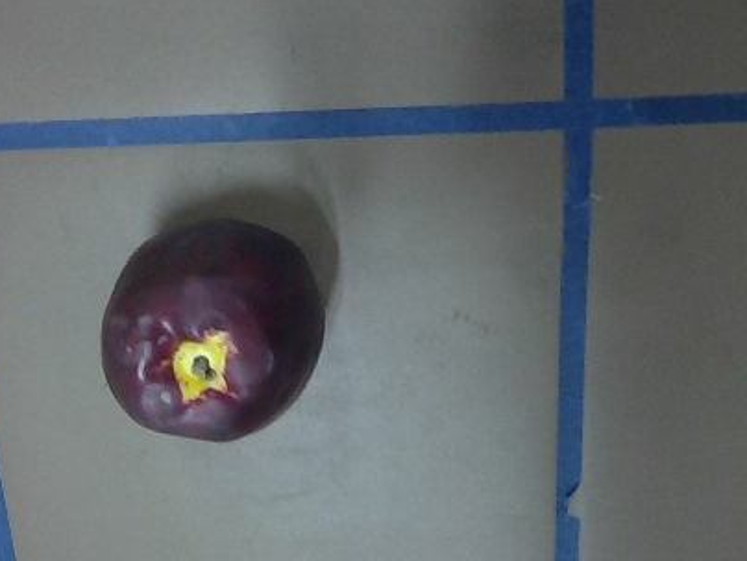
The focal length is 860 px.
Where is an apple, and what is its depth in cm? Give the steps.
Pixel: (215, 310)
Edges: (102, 329), (322, 329)
Apparent span = 322 − 102 = 220 px
Physical span ≈ 7.1 cm
Distance from the camera = focal length × physical span ÷ apparent span = 860 × 7.1 ÷ 220 = 27.8 cm
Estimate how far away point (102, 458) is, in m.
0.355
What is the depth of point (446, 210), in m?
0.314
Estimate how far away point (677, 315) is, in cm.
32.0
